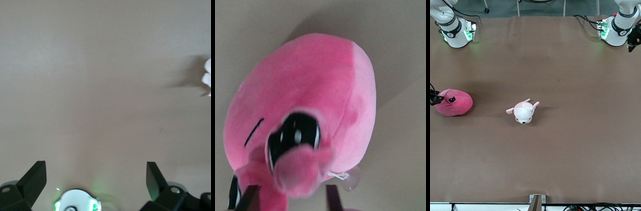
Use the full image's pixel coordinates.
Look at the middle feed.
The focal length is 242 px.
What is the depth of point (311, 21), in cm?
28.2
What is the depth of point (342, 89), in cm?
19.7
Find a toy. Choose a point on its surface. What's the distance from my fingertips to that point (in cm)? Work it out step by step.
Where the fingertips would meet: at (292, 196), depth ≈ 16.4 cm
Toy: at (306, 127), depth ≈ 15.4 cm
Ahead = object depth − fingertip depth = 15.4 − 16.4 = -1.0 cm
Right of the fingertips ≈ 1.0 cm
Down from the fingertips ≈ -4.8 cm
Straight-line distance = √(ahead² + right² + down²) = √((-1.0)² + 1.0² + (-4.8)²) = 5.0 cm
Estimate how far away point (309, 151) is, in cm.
14.8
